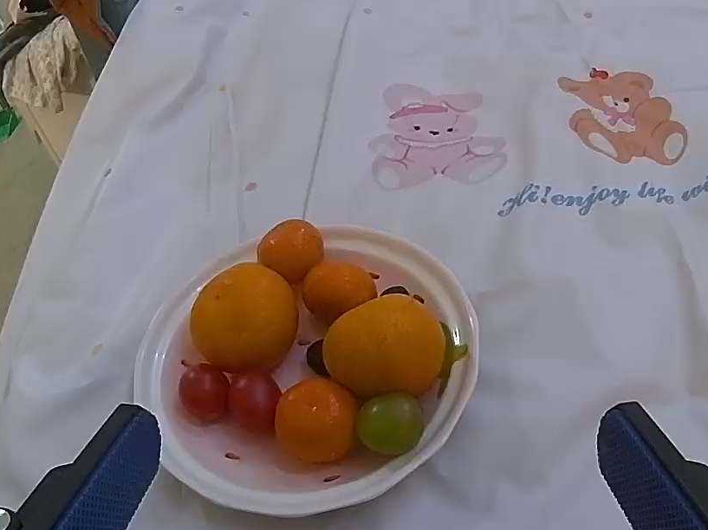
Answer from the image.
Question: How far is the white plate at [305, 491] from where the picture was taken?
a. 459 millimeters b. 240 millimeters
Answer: b. 240 millimeters

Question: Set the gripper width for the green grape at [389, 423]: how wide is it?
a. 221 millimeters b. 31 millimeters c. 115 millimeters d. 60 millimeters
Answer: b. 31 millimeters

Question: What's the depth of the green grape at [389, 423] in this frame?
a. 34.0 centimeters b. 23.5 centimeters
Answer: b. 23.5 centimeters

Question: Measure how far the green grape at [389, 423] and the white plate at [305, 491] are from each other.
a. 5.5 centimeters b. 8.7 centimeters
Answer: a. 5.5 centimeters

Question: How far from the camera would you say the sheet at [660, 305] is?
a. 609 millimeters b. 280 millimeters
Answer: b. 280 millimeters

